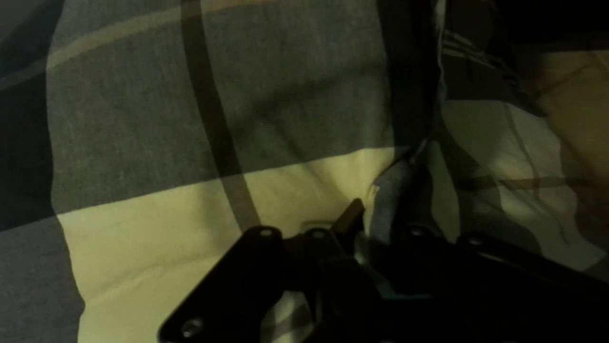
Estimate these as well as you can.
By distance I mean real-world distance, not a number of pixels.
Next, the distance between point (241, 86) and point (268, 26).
Measured point to point, point (241, 86) and point (268, 26) are 0.029 metres apart.
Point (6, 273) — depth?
The camera is separated from point (6, 273) by 0.155 metres.
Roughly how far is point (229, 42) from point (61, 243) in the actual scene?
Between point (229, 42) and point (61, 243), the distance is 0.119 metres.
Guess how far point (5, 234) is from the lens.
In this image, the depth of point (5, 234) is roughly 0.158 metres.
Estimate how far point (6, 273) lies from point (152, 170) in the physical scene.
Point (6, 273) lies at a distance from point (152, 170) of about 0.080 metres.
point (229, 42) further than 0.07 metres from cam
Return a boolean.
True
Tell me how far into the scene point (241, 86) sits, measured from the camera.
In camera coordinates, point (241, 86) has a depth of 0.157 metres.
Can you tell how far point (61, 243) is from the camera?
The distance from the camera to point (61, 243) is 0.159 metres.
